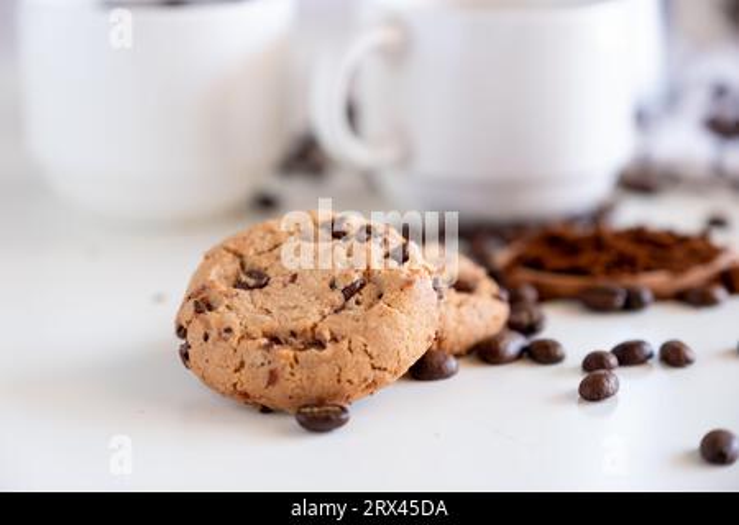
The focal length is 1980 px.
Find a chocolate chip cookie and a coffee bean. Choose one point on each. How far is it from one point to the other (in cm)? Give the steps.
Chocolate chip cookie: pixel (309, 310), depth ≈ 42.8 cm
Coffee bean: pixel (322, 417), depth ≈ 41.6 cm
Offset in the image plane ≈ 2.2 cm
Depth offset = 42.8 − 41.6 = 1.2 cm
Total distance = √(offset in the image plane² + depth offset²) = √(2.2² + 1.2²) = 2.5 cm
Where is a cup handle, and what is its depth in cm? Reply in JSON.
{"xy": [339, 102], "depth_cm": 54.1}
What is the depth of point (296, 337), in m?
0.423
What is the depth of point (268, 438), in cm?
41.9
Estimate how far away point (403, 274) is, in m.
0.428
